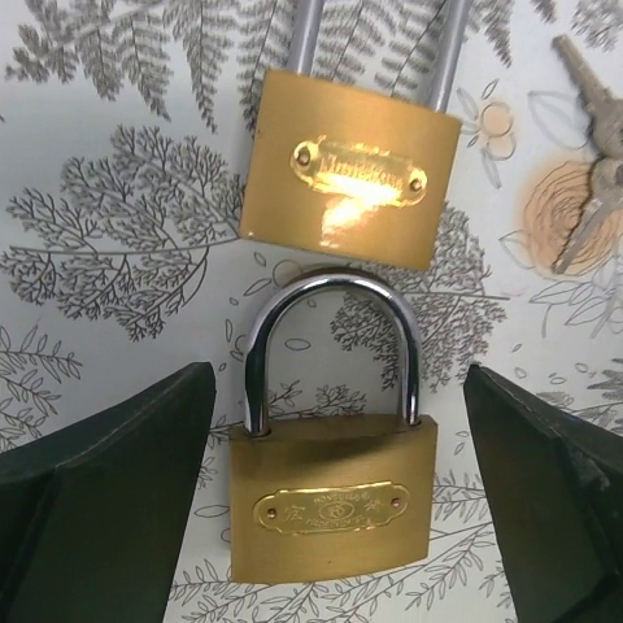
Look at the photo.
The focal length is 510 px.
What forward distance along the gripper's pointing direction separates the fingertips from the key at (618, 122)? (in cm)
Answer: The approach depth from the fingertips to the key at (618, 122) is about 7.3 cm.
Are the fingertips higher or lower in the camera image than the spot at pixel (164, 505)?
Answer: In the camera image, the fingertips appear higher than the spot at pixel (164, 505).
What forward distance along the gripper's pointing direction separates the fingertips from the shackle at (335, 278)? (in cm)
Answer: The approach depth from the fingertips to the shackle at (335, 278) is about 2.5 cm.
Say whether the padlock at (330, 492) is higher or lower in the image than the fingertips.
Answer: In the image, the padlock at (330, 492) appears lower than the fingertips.
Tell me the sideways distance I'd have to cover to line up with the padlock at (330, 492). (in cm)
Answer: Centering the tool tip on the padlock at (330, 492) calls for a sideways translation of 0.3 cm left.
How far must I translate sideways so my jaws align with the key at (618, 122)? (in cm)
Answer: Lining my fingers up with the key at (618, 122) takes a sideways move of 9.1 cm right.
